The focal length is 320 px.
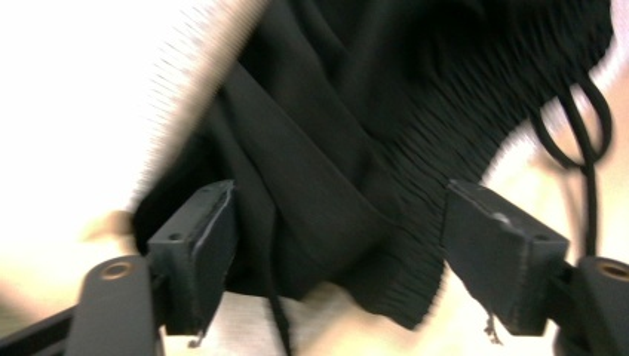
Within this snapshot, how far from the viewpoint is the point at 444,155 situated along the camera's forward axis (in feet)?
0.470

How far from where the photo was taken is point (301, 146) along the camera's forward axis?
0.317ft

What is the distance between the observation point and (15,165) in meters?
0.165

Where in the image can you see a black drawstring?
[580, 134]

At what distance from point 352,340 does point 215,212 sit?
9.5 cm

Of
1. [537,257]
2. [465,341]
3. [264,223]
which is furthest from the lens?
[465,341]

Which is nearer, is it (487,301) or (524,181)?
(487,301)

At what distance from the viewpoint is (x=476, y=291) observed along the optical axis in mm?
75

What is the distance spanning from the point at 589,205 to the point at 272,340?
6.87 inches

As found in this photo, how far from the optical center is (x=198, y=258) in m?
0.067

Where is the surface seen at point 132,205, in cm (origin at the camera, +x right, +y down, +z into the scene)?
(-9.0, 1.4, 15.9)

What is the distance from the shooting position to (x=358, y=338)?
0.139 meters

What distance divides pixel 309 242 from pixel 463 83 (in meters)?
0.109

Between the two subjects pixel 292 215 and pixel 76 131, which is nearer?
pixel 292 215

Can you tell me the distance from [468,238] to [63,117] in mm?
209

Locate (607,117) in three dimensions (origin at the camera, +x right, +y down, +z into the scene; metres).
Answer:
(0.164, -0.034, 0.179)

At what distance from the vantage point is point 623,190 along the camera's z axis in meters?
0.173

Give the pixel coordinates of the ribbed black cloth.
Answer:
(356, 149)

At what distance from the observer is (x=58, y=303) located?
141 millimetres
